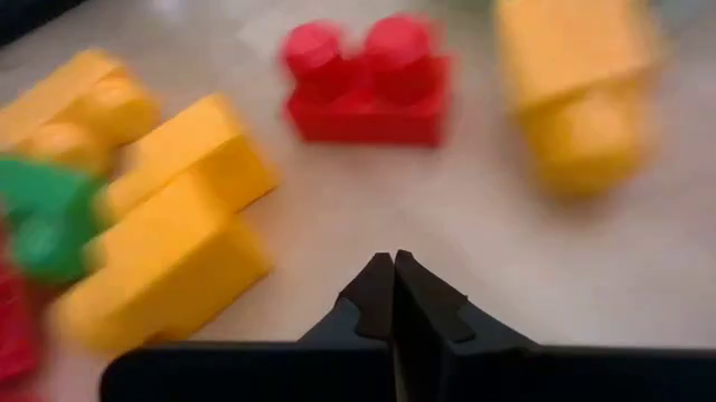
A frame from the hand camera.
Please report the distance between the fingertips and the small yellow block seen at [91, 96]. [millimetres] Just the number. 166
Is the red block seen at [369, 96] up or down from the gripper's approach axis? up
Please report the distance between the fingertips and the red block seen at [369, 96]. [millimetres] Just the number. 62
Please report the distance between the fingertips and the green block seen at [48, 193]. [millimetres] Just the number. 132
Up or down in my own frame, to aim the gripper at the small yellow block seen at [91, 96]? up
